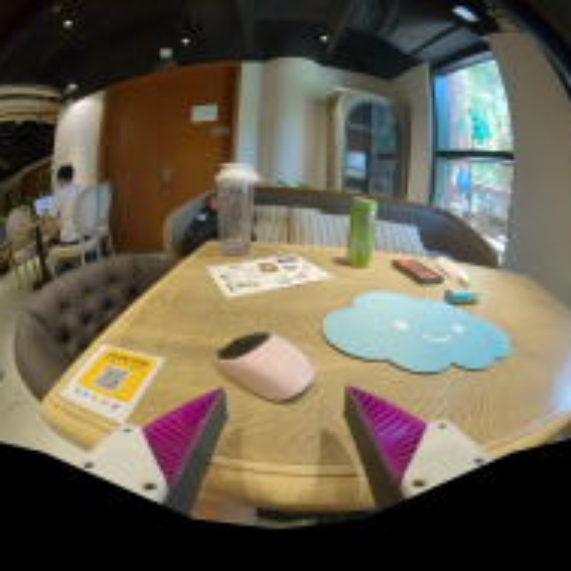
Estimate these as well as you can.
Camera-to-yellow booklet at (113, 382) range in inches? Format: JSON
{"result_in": 8.7}
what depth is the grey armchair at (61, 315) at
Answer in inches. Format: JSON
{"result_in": 19.3}
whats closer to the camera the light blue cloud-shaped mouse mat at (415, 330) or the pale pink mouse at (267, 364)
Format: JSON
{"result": "pale pink mouse"}
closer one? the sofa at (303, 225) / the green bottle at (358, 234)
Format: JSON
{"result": "green bottle"}
